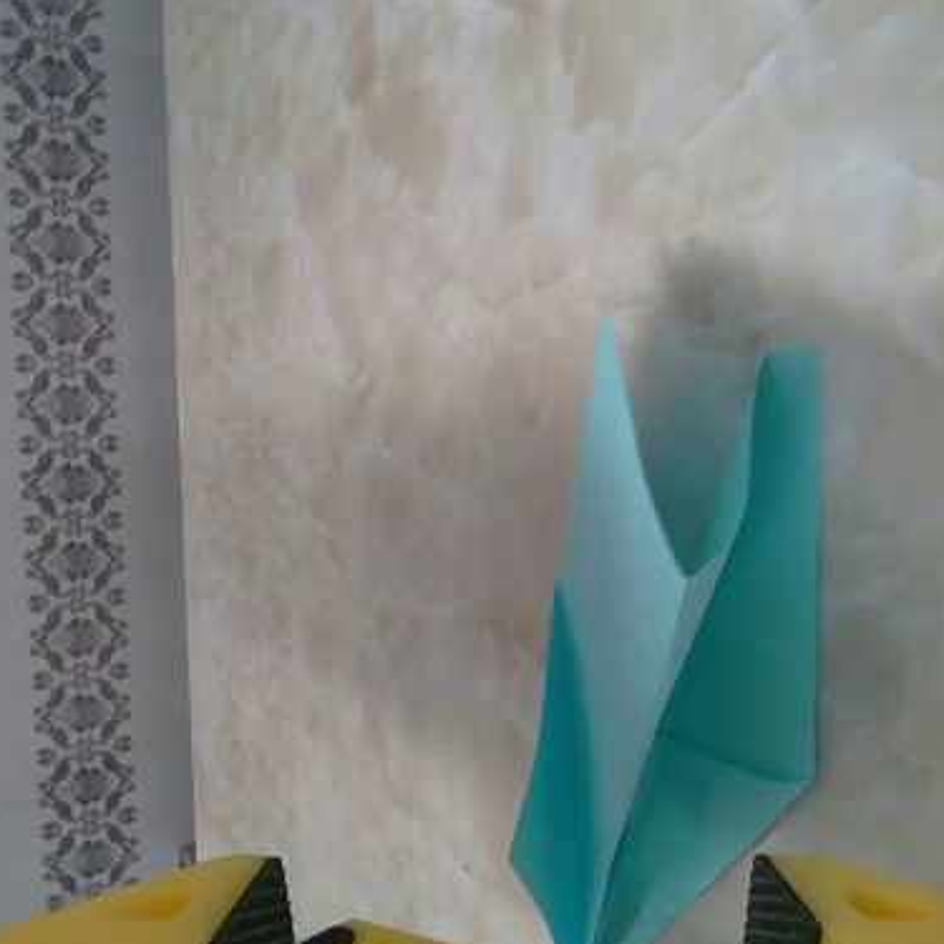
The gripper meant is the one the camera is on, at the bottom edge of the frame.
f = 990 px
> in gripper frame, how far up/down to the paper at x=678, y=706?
8.9 centimetres down
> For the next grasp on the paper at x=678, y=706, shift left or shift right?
Right
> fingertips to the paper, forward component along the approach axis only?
~15.5 centimetres
